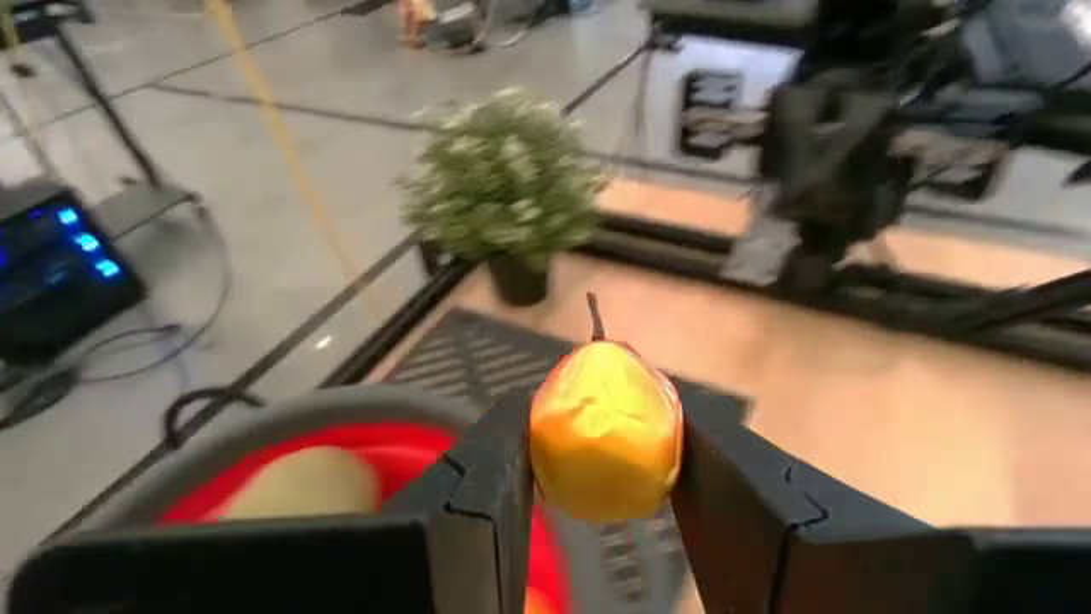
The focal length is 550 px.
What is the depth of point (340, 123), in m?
3.273
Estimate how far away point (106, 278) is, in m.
2.084
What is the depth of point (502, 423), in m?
0.088
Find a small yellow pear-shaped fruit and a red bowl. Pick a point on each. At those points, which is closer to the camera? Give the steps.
Small yellow pear-shaped fruit: pixel (604, 408), depth ≈ 8.6 cm
Red bowl: pixel (399, 446), depth ≈ 23.6 cm
Comparison: 8.6 < 23.6
Closer to the camera: small yellow pear-shaped fruit
